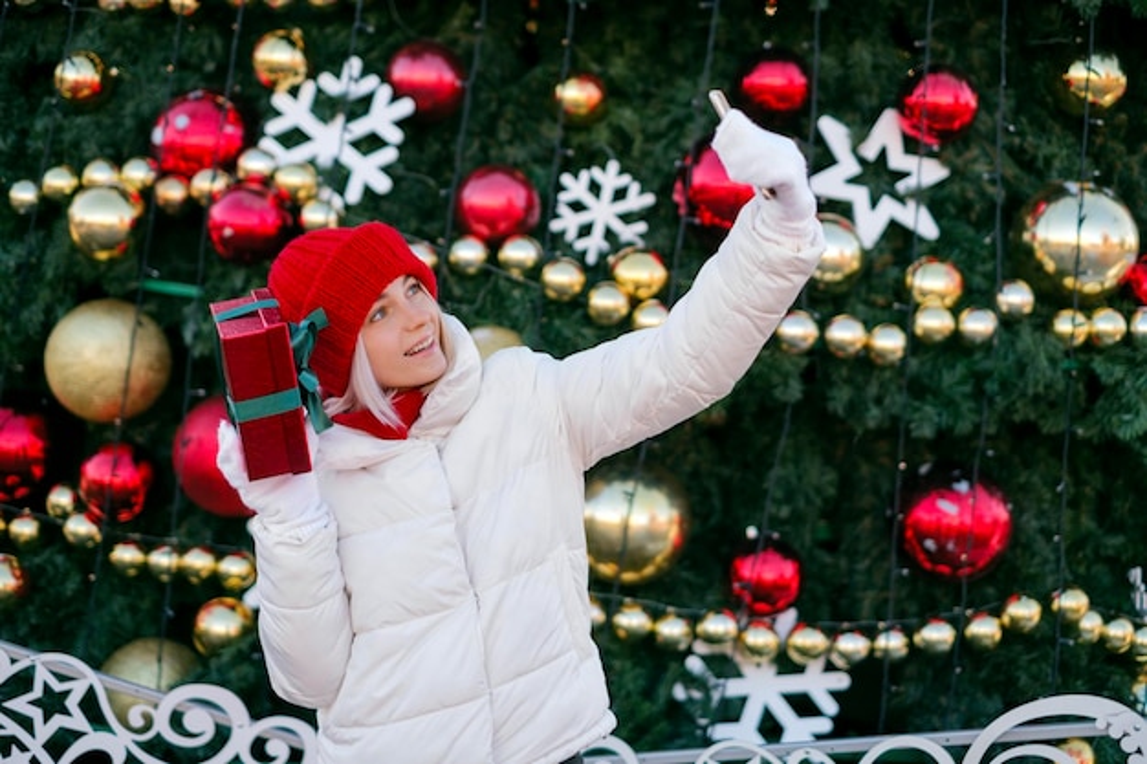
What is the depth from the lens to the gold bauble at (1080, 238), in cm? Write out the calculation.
Edge pixels: (1020, 237), (1140, 237)
Actual size across the view ~ 22.7 cm
Apparent size = 1140 - 1020 = 120 px
Focal length ~ 1560 px
Depth = focal length * actual size / apparent size = 1560 * 22.7 / 120 = 295.1 cm
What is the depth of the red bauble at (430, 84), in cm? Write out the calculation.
Edge pixels: (386, 79), (464, 79)
Actual size across the view ~ 15.6 cm
Apparent size = 464 - 386 = 78 px
Depth = focal length * actual size / apparent size = 1560 * 15.6 / 78 = 312.0 cm
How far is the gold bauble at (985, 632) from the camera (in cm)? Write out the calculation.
Edge pixels: (963, 630), (1002, 630)
Actual size across the view ~ 7.5 cm
Apparent size = 1002 - 963 = 39 px
Depth = focal length * actual size / apparent size = 1560 * 7.5 / 39 = 300.0 cm
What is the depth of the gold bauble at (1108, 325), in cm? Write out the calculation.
Edge pixels: (1108, 307), (1108, 346)
Actual size across the view ~ 7.4 cm
Apparent size = 346 - 307 = 39 px
Depth = focal length * actual size / apparent size = 1560 * 7.4 / 39 = 296.0 cm
